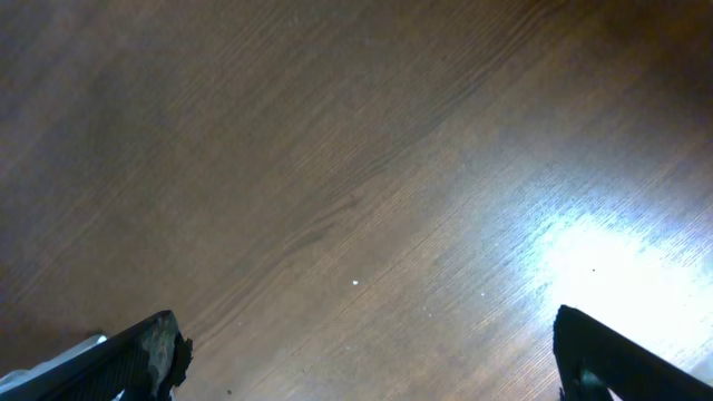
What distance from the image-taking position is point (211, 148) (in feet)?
1.20

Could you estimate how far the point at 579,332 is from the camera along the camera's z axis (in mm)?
81

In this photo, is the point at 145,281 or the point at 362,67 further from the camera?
the point at 145,281

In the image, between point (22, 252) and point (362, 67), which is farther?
point (22, 252)

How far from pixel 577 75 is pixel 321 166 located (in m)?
0.27

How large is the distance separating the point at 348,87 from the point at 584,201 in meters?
0.26

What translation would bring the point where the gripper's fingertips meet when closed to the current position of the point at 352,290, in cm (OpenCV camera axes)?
(0.0, 6.0, 28.3)

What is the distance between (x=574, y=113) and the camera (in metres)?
0.35

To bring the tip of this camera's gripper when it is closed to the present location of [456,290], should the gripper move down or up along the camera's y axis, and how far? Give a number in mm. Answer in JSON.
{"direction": "down", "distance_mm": 60}

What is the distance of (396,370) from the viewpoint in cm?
38.7

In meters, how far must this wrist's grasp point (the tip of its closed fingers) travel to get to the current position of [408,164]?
0.28

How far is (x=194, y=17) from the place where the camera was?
0.35m

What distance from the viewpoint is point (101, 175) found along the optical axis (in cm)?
37.1

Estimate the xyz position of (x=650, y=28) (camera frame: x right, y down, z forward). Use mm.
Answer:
(285, -164, 344)

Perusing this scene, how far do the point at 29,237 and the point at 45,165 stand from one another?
0.262 feet

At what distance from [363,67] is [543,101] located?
18.0cm

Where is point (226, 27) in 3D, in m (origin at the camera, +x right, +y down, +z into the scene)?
(-0.124, -0.169, 0.353)

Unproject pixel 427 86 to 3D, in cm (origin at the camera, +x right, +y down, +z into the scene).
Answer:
(7.3, -11.1, 35.5)

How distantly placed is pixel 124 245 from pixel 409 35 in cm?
36.3

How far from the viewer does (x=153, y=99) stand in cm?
36.2

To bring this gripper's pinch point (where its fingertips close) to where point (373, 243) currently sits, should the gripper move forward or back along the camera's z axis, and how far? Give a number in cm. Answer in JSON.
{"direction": "forward", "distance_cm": 27.8}

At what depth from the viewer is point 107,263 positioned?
0.38m

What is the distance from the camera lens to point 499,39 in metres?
0.35

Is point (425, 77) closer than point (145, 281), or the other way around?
point (425, 77)

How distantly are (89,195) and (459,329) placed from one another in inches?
16.22
